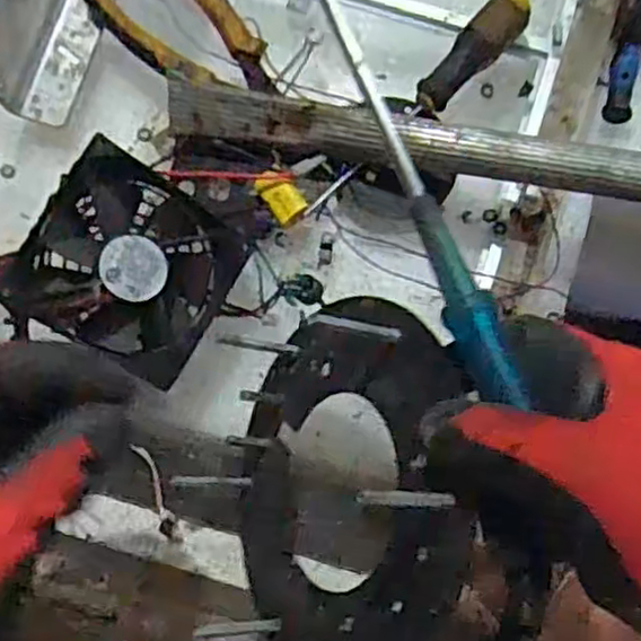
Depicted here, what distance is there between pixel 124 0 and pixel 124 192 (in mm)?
149

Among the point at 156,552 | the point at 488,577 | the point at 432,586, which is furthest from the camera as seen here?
the point at 488,577

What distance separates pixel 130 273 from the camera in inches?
15.77

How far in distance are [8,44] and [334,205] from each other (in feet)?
0.676

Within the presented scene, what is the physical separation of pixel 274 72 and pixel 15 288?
192 millimetres

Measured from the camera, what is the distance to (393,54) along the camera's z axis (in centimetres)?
47.3

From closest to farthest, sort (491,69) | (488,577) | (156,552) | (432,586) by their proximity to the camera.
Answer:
1. (432,586)
2. (156,552)
3. (491,69)
4. (488,577)

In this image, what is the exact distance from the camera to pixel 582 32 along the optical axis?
47.0 centimetres

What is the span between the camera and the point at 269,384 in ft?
1.330

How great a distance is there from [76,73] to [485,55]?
0.235 m

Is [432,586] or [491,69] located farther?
[491,69]

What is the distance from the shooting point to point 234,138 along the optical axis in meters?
0.445

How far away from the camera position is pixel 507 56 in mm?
471

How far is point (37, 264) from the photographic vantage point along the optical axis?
0.397 metres

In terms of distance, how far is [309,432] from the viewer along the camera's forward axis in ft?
1.379

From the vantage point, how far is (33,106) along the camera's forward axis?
1.570ft

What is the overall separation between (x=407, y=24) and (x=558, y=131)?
0.110 m

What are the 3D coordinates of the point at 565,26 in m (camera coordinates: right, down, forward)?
(0.148, -0.173, 0.473)

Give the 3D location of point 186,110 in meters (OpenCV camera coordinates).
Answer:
(-0.070, -0.112, 0.449)

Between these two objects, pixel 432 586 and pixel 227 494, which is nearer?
pixel 432 586

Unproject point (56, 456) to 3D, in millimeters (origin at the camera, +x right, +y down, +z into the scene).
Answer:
(-89, 48, 272)

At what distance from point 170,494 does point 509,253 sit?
9.08 inches
